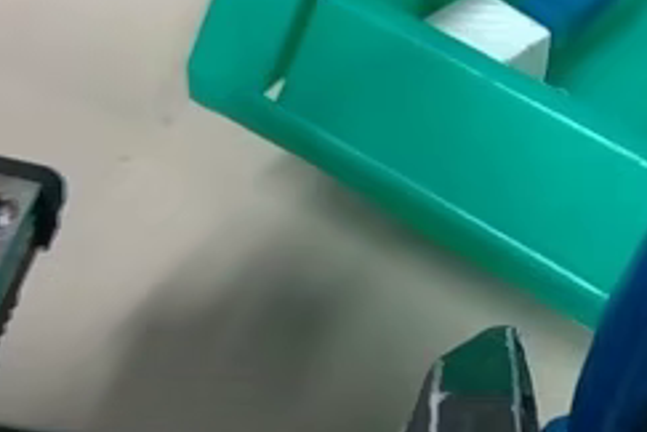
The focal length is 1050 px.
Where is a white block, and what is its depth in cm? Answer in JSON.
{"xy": [493, 25], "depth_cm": 18.3}
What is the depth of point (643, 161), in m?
0.142
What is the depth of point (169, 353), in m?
0.162
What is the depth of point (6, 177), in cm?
13.5
